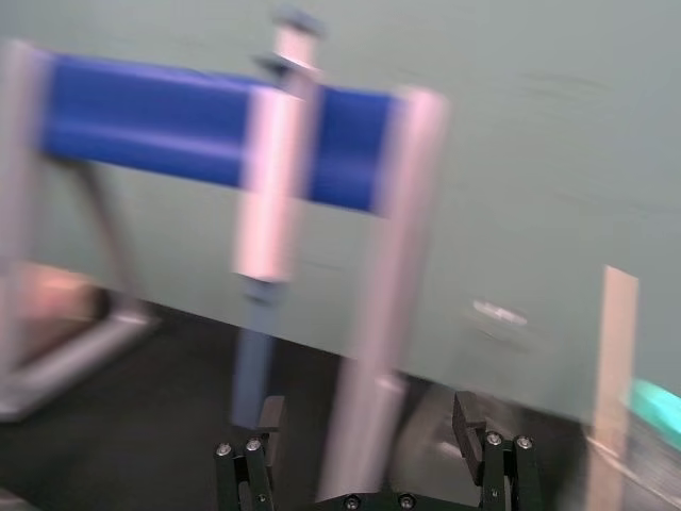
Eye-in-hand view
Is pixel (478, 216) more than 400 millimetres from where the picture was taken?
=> yes
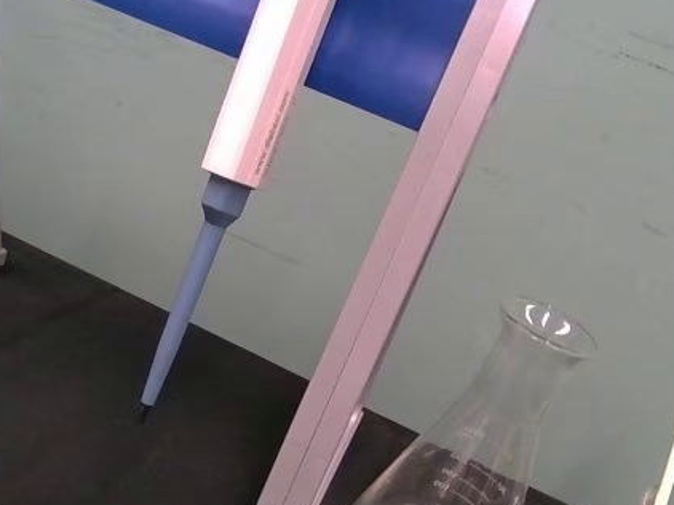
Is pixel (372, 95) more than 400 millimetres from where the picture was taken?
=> no
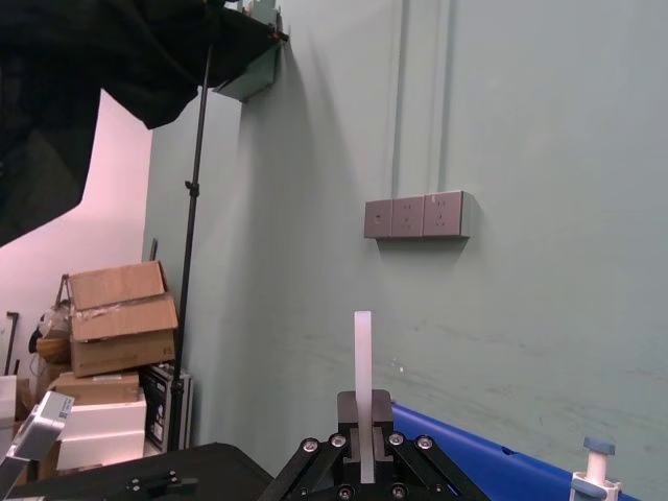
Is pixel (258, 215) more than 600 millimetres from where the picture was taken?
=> yes
